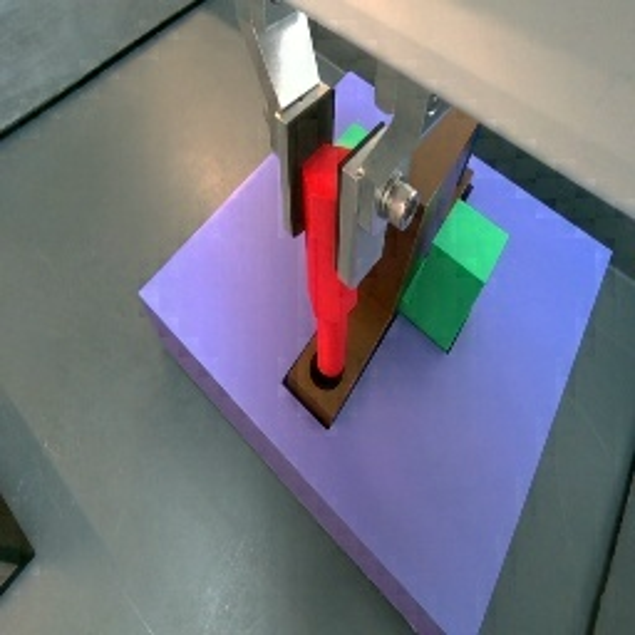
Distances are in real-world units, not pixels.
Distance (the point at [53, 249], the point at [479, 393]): 329mm
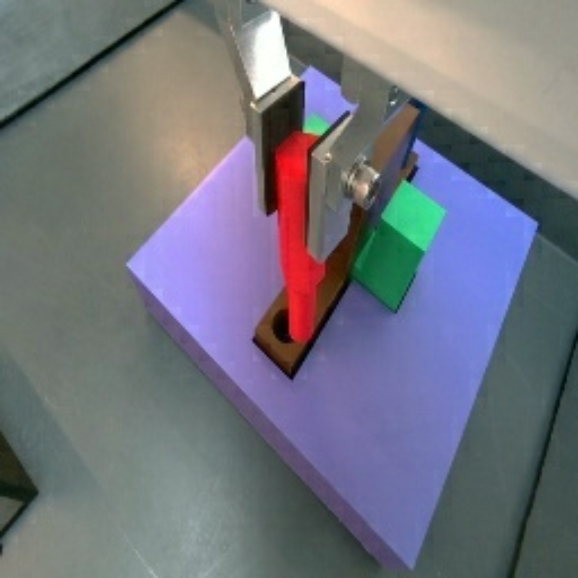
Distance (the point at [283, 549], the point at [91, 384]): 169mm
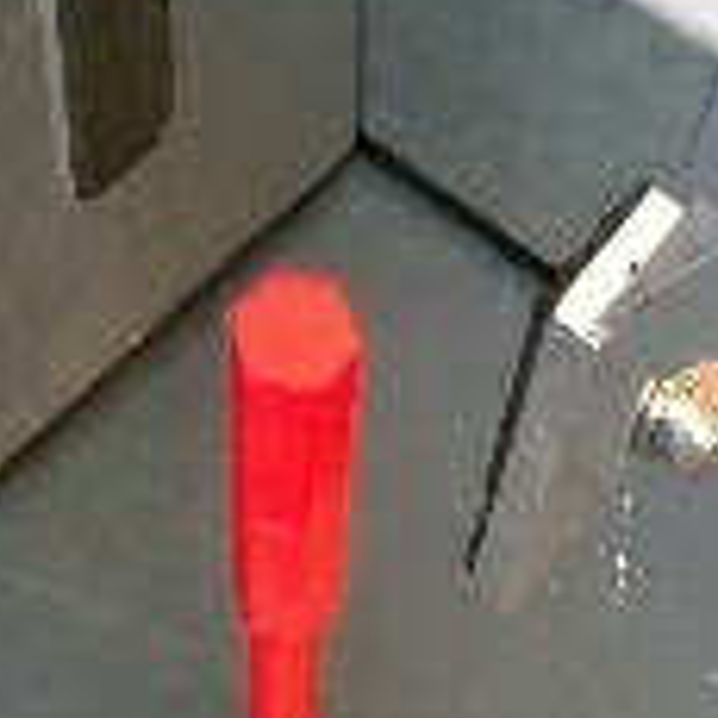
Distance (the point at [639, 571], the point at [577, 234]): 90mm
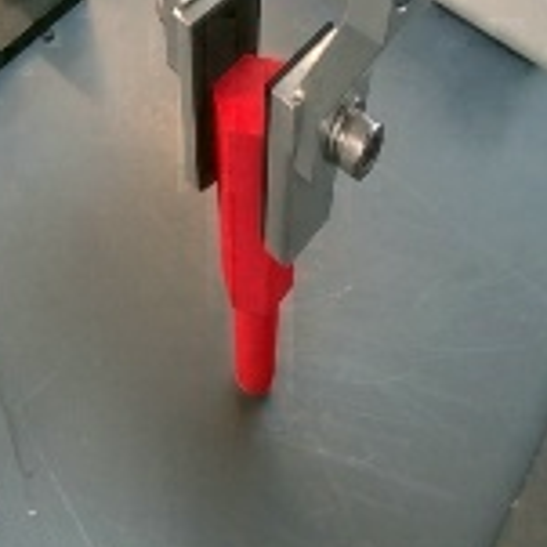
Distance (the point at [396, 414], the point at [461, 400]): 26mm
